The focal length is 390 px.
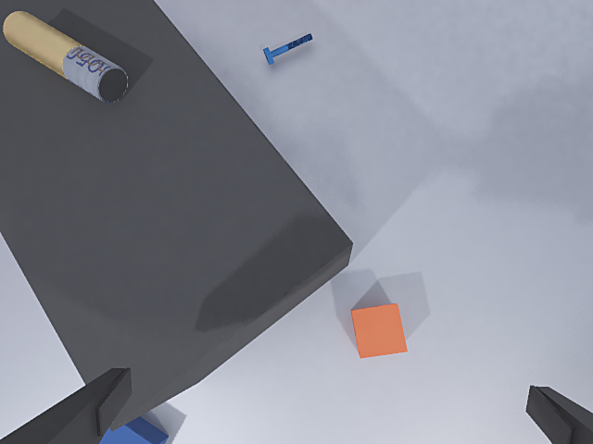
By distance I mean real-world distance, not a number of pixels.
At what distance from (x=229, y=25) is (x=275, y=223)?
0.175 meters

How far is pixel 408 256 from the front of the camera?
0.678ft

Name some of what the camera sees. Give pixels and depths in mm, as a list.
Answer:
- box (150, 205): 140 mm
- block (378, 330): 180 mm
- bolt (285, 48): 234 mm
- battery (66, 56): 141 mm

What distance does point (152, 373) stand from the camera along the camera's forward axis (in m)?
0.128

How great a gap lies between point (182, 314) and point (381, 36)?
0.655ft

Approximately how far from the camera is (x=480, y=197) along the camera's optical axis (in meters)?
0.209

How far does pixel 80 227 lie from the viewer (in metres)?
0.142

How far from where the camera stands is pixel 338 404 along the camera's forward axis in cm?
19.5

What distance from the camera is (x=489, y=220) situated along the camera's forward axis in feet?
0.675

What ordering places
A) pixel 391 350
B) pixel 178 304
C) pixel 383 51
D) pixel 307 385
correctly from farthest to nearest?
pixel 383 51 > pixel 307 385 > pixel 391 350 > pixel 178 304

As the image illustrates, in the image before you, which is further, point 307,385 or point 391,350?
point 307,385

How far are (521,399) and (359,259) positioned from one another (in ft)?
0.334

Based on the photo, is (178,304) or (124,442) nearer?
(178,304)

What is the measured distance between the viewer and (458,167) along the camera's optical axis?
21.3cm

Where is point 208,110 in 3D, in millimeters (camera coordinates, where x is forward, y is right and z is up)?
(146, -33, 42)

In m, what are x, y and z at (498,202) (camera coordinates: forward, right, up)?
(0.207, 0.108, 0.011)

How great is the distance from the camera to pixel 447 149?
0.709ft

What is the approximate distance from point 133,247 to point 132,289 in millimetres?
15
